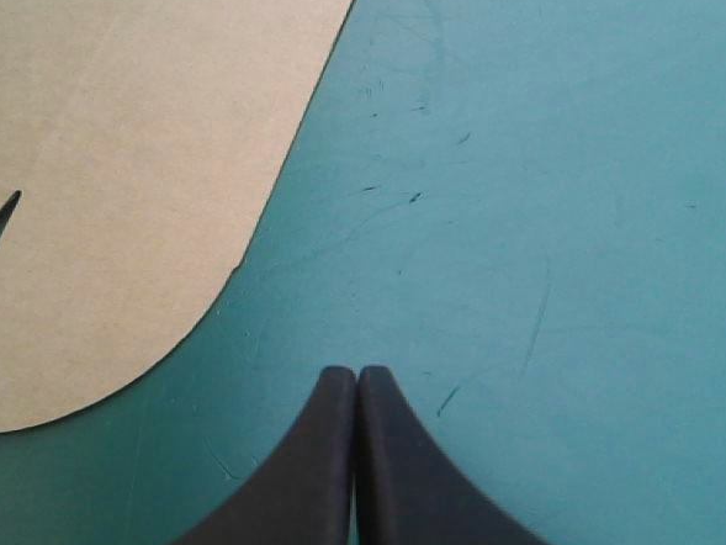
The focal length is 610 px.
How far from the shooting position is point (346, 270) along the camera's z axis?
0.217 meters

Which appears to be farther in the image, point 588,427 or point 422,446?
point 588,427

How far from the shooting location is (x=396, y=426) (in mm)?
95

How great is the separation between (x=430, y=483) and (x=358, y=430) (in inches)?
0.92

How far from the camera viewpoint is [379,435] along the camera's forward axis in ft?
0.303

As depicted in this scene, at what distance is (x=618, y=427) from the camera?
19.5cm

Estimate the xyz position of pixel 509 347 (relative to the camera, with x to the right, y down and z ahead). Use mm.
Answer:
(50, 25, 209)

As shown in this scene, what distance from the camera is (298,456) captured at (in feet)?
0.281

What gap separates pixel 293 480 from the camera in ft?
0.260

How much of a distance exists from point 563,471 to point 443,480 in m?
0.131

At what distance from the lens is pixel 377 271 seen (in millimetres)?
217

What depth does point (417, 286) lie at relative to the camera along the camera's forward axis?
214mm

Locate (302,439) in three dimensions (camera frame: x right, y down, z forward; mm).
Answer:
(-9, 24, 90)

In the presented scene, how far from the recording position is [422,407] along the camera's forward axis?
0.656ft

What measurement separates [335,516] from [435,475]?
17 mm

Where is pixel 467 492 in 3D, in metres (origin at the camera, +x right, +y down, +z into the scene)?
(0.013, 0.028, 0.079)

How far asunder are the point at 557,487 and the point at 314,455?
0.439 feet

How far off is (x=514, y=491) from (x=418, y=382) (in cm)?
4.3
